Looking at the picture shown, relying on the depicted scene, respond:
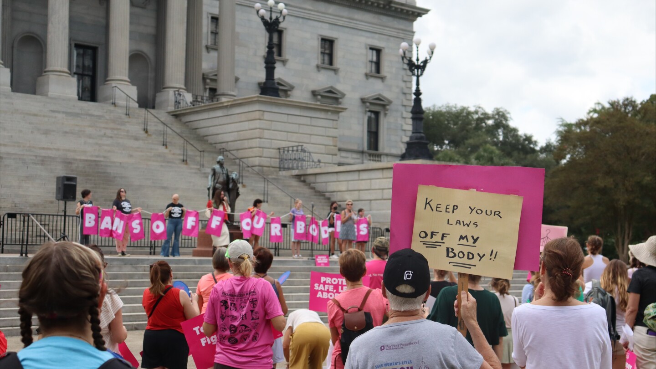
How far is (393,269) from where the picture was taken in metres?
4.07

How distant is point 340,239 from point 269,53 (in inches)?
549

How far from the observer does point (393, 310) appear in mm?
4074

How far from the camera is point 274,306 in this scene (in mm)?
6664

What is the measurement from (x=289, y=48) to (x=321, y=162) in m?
14.5

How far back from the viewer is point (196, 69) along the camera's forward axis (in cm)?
4506

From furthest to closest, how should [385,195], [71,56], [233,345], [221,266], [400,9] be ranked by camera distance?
[400,9], [71,56], [385,195], [221,266], [233,345]

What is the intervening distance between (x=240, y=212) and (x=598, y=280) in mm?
19148

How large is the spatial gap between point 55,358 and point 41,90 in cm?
3727

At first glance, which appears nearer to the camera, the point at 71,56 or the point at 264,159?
the point at 264,159

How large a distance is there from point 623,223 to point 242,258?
42.8m

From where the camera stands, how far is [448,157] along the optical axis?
73.6 m

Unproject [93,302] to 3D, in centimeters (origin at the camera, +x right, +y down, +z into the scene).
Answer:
(-81, 41, 298)

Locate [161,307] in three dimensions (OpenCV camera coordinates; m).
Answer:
(-1.45, 1.06, 7.43)

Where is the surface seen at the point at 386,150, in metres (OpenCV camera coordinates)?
(3.73, -2.21, 55.12)

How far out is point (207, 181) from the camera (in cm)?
2959

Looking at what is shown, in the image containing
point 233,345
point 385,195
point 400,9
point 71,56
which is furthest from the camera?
point 400,9

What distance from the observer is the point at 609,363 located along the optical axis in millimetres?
4945

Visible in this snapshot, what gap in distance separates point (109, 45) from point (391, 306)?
39323 mm

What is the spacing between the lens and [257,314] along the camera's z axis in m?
6.64

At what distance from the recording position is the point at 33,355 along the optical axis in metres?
2.91

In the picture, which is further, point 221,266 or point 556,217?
point 556,217

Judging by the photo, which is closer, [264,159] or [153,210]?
[153,210]
